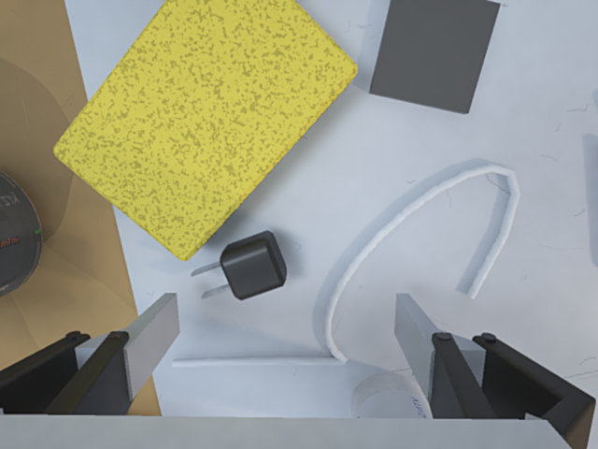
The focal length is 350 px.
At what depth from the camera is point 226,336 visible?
19.4cm

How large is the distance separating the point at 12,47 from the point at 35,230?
0.286 ft

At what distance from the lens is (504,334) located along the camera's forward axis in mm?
193

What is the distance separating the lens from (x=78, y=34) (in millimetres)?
161

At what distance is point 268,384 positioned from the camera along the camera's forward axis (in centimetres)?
20.0

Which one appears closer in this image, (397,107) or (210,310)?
(397,107)

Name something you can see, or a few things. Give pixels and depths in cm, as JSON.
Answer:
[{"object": "plug", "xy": [249, 267], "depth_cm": 15.9}, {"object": "tile", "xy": [434, 51], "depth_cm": 15.9}, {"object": "sponge", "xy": [204, 112], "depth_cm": 14.2}]

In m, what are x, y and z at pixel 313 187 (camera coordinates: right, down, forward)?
(0.007, -0.019, 0.176)

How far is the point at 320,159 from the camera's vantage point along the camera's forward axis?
17.3cm

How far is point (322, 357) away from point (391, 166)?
111 mm

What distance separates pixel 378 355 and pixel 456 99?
5.52 inches

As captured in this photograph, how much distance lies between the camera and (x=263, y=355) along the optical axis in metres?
0.20

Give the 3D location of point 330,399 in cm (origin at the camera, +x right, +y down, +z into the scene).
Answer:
(1.8, 10.2, 20.2)

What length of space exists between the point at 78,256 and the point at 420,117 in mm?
191

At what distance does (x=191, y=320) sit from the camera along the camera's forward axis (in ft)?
0.63

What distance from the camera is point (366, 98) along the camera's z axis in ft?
0.55

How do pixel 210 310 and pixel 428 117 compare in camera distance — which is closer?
pixel 428 117
